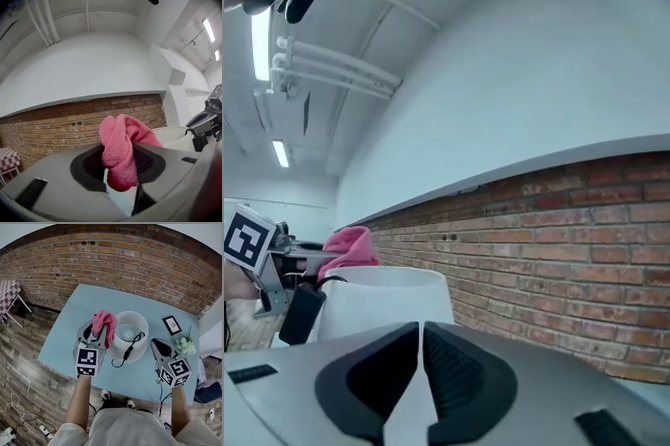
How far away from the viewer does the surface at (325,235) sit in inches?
136.9
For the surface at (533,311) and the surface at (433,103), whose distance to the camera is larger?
surface at (433,103)
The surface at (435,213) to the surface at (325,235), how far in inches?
157.8
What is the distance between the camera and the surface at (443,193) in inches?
32.4
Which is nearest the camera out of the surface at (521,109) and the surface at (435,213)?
surface at (521,109)
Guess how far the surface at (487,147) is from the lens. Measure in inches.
22.6
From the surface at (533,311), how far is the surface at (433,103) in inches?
45.5
